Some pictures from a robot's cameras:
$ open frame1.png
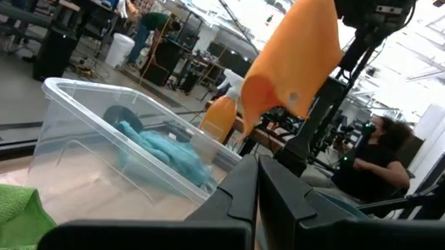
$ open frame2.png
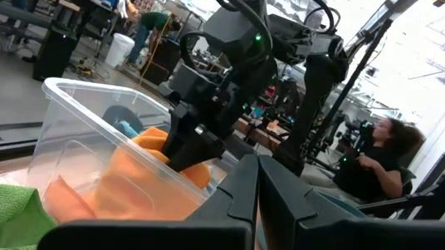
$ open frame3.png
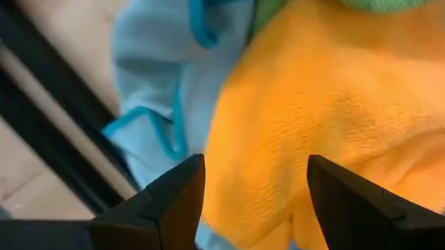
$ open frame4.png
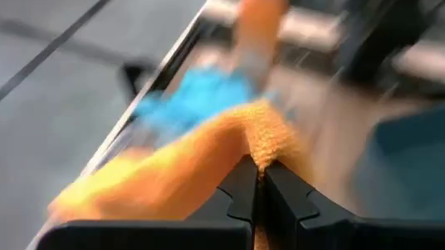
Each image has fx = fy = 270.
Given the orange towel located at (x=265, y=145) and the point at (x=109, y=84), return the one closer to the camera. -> That's the orange towel located at (x=265, y=145).
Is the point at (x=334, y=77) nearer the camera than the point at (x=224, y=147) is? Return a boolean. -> False
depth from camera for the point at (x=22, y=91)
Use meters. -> 1.62 m, roughly.
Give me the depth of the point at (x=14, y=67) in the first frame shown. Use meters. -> The camera is 3.01 m from the point at (x=14, y=67) in the first frame shown.
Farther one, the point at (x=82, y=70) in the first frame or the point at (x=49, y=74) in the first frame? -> The point at (x=82, y=70) in the first frame, I'd say.
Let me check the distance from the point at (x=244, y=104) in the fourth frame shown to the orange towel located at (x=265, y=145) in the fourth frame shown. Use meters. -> That's roughly 0.34 m.
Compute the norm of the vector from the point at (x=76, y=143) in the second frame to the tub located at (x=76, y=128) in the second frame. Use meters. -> Close to 0.02 m.
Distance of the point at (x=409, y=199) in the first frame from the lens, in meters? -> Close to 0.66 m.
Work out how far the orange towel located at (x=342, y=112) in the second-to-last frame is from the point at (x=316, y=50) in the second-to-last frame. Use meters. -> Estimated: 0.03 m.
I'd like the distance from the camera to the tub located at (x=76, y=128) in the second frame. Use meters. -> 0.32 m.
